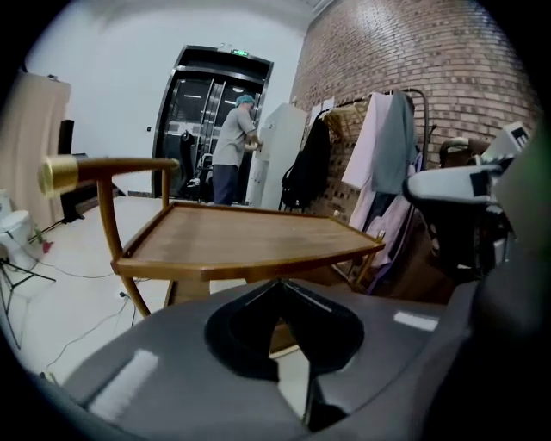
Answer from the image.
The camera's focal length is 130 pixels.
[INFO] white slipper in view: no
